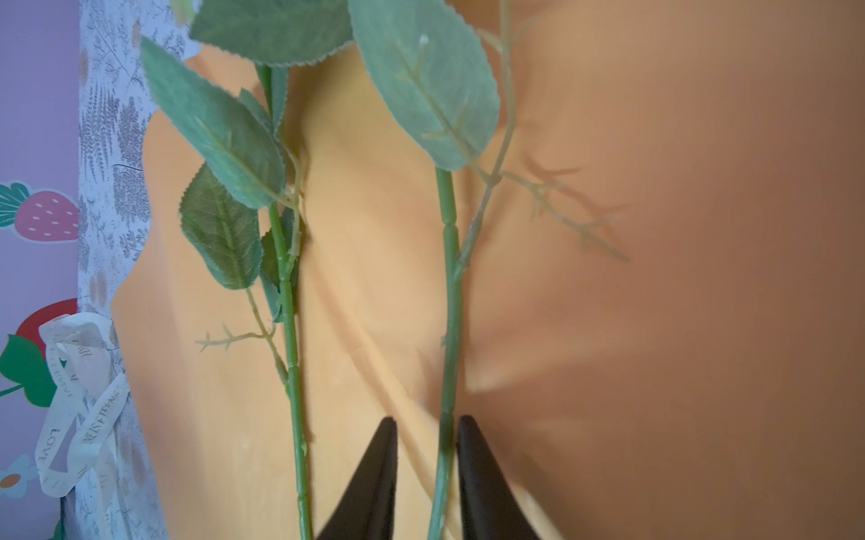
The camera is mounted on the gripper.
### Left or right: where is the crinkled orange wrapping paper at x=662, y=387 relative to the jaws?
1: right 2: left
1

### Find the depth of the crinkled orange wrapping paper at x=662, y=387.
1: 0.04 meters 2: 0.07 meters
2

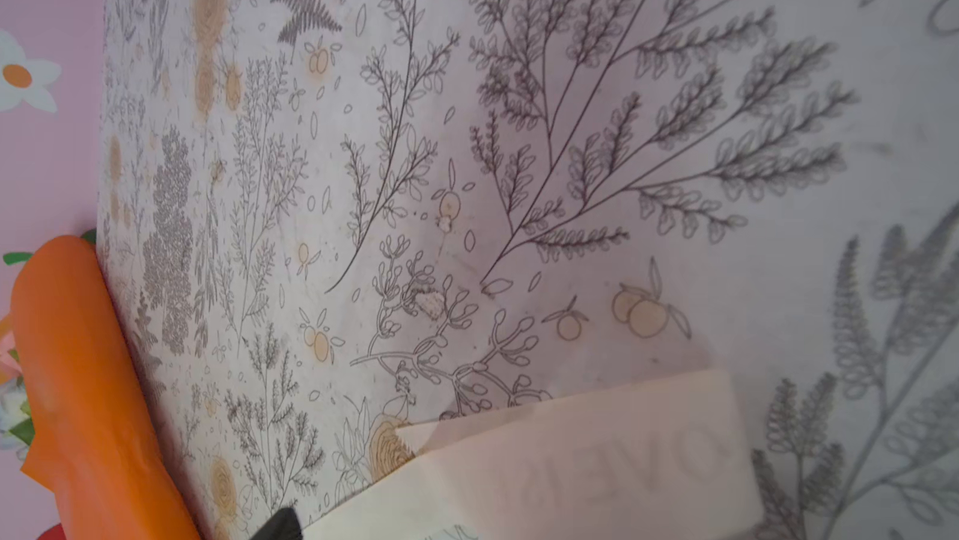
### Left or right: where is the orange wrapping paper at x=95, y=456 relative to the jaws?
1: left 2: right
1

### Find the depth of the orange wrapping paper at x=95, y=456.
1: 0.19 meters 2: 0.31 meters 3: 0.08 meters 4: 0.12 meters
2

